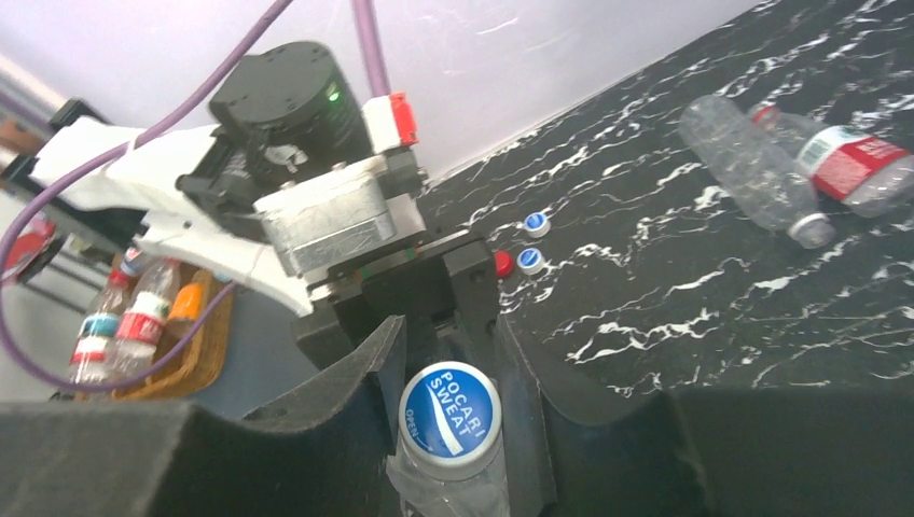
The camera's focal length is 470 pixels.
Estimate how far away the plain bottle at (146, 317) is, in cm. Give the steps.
Physical span ≈ 6.0 cm
Edges: (127, 310), (164, 325)
Span in pixels = √((164 − 127)² + (325 − 310)²) = 40 px
Depth = focal length × physical span / span in pixels = 470 × 6.0 / 40 = 70.5 cm
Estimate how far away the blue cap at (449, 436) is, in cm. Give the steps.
Physical span ≈ 3.1 cm
Edges: (449, 362), (449, 479)
Span in pixels = 479 − 362 = 117 px
Depth = focal length × physical span / span in pixels = 470 × 3.1 / 117 = 12.5 cm
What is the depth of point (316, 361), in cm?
20.6
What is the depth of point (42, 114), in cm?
57.5
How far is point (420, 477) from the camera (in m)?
0.128
